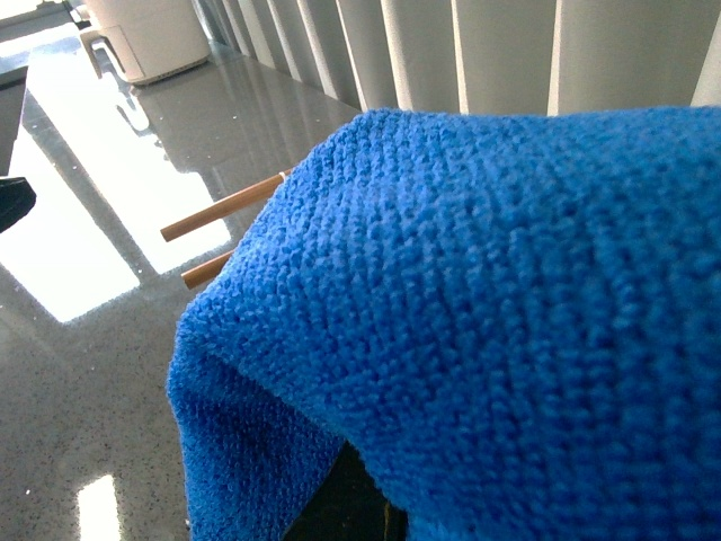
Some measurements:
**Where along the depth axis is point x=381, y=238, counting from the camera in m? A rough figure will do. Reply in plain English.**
The camera is separated from point x=381, y=238 by 0.06 m.

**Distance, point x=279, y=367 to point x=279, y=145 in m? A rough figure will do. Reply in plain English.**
Point x=279, y=367 and point x=279, y=145 sit about 0.75 m from each other.

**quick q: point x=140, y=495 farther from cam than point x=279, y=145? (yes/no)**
no

